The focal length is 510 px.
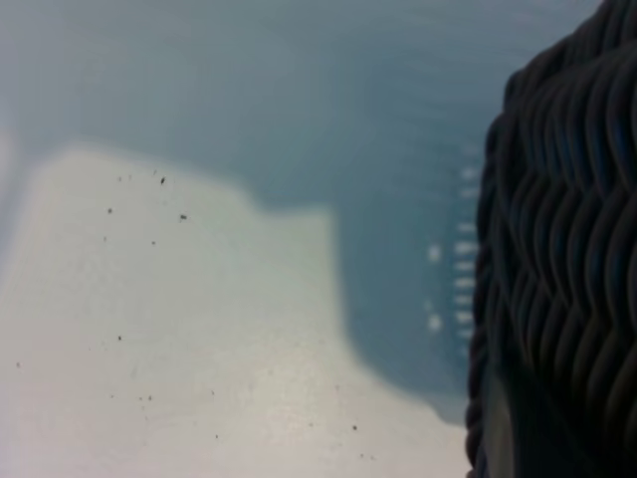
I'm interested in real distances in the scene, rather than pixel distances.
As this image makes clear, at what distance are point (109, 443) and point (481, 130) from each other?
0.17 m

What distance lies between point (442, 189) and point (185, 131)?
9.0 cm

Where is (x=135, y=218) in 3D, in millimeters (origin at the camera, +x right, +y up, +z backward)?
(-60, 2, -164)

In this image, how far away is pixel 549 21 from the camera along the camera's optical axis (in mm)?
180

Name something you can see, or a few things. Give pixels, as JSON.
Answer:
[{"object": "basket", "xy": [568, 249]}]

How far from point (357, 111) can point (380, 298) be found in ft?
0.22

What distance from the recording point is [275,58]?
0.17 meters

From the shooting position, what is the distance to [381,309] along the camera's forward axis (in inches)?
7.28

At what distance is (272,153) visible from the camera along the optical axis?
17.0 centimetres

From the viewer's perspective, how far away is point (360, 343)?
0.18m

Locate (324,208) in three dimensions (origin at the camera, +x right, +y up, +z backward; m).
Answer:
(0.000, 0.006, -0.176)

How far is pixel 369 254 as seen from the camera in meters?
0.18

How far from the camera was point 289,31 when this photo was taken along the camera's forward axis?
16.5 centimetres

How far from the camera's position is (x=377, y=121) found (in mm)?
175

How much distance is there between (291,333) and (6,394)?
92mm
